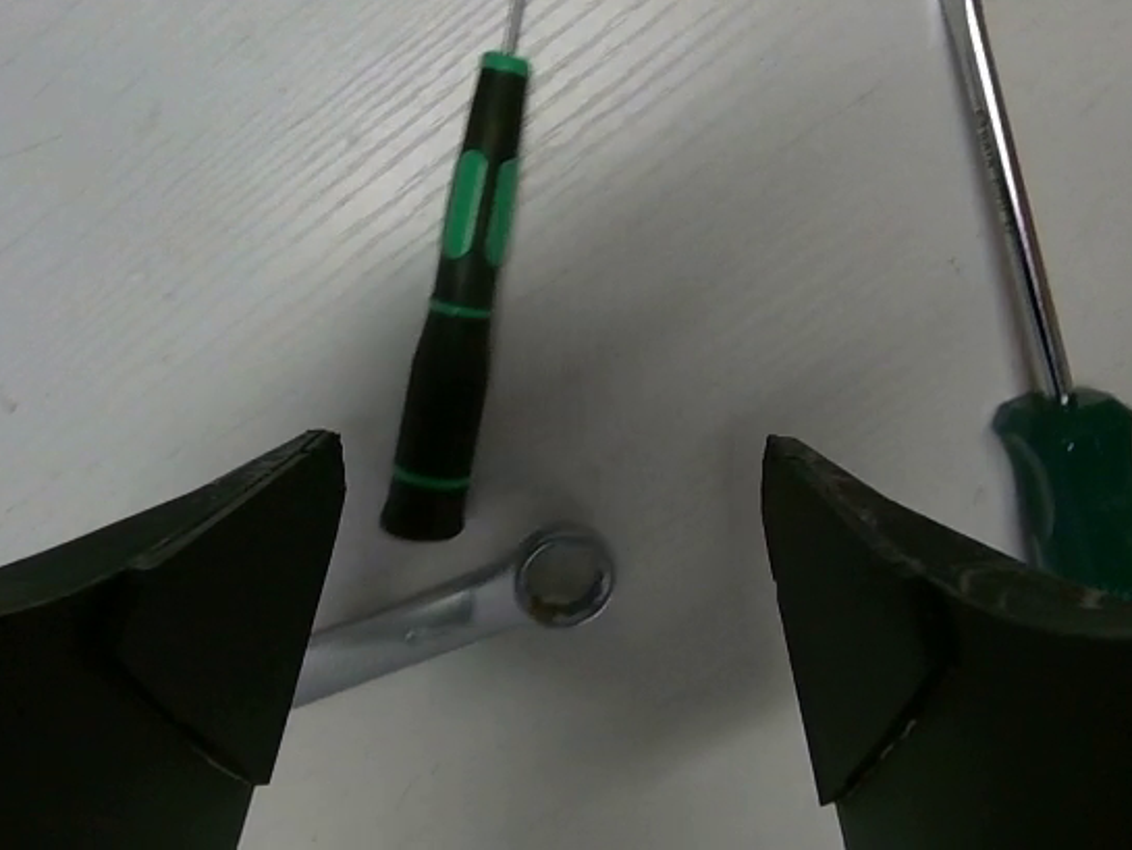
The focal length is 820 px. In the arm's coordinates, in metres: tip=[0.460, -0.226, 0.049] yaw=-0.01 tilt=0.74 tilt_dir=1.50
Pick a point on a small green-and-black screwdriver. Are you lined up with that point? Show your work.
Small green-and-black screwdriver: pixel (457, 319)
Going straight down, the gripper lands at: (547, 417)
Gap right in the picture ~ -0.017 m
Gap up in the picture ~ 0.023 m
Picture right, in the arm's axes = (cos(yaw), sin(yaw)) = (cos(-0.01), sin(-0.01)) = (1.000, -0.010)
Picture up, in the arm's axes = (-sin(yaw), cos(yaw)) = (0.010, 1.000)
Move = gap right * picture right + gap up * picture up = -0.017 * (1.000, -0.010) + 0.023 * (0.010, 1.000) = (-0.017, 0.023) m
Goal = tip + move = (0.460, -0.226) + (-0.017, 0.023) = (0.443, -0.203) m
Length of the move = sqrt((-0.017)**2 + 0.023**2) = 0.029 m
Lined up (within 0.02 m)? 0.029 >= 0.02, so no
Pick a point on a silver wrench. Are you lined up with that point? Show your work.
Silver wrench: pixel (551, 580)
Going straight down, the gripper lands at: (547, 417)
Gap right in the picture ~ 0.000 m
Gap up in the picture ~ -0.038 m
Picture right, in the arm's axes = (cos(yaw), sin(yaw)) = (cos(-0.01), sin(-0.01)) = (1.000, -0.010)
Picture up, in the arm's axes = (-sin(yaw), cos(yaw)) = (0.010, 1.000)
Move = gap right * picture right + gap up * picture up = 0.000 * (1.000, -0.010) + (-0.038) * (0.010, 1.000) = (0.000, -0.038) m
Goal = tip + move = (0.460, -0.226) + (0.000, -0.038) = (0.460, -0.264) m
Length of the move = sqrt(0.000**2 + (-0.038)**2) = 0.038 m
Lined up (within 0.02 m)? 0.038 >= 0.02, so no
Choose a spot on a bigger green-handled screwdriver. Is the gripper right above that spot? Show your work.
Bigger green-handled screwdriver: pixel (1062, 454)
Going straight down, the gripper lands at: (547, 417)
Gap right in the picture ~ 0.105 m
Gap up in the picture ~ -0.005 m
Picture right, in the arm's axes = (cos(yaw), sin(yaw)) = (cos(-0.01), sin(-0.01)) = (1.000, -0.010)
Picture up, in the arm's axes = (-sin(yaw), cos(yaw)) = (0.010, 1.000)
Move = gap right * picture right + gap up * picture up = 0.105 * (1.000, -0.010) + (-0.005) * (0.010, 1.000) = (0.105, -0.006) m
Goal = tip + move = (0.460, -0.226) + (0.105, -0.006) = (0.565, -0.232) m
Length of the move = sqrt(0.105**2 + (-0.006)**2) = 0.105 m
Lined up (within 0.02 m)? 0.105 >= 0.02, so no
